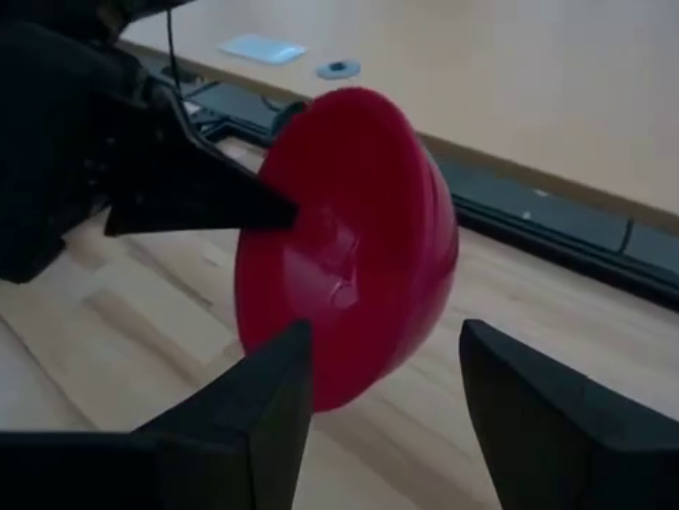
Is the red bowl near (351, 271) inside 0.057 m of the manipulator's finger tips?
No
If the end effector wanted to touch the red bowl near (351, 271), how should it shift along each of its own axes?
0.004 m to the left, 0.023 m down, 0.097 m forward
